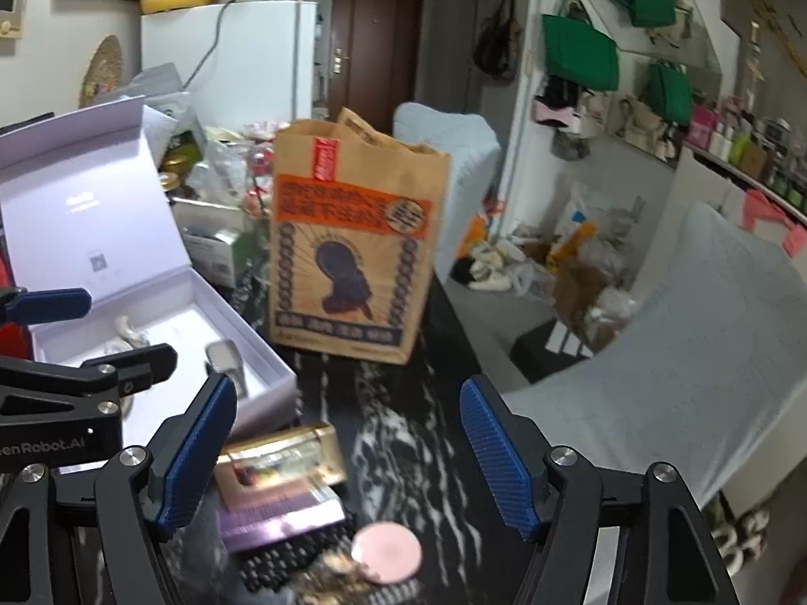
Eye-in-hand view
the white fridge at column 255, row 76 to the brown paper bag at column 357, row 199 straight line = 32.6in.
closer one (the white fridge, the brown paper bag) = The brown paper bag.
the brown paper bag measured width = 5.8in.
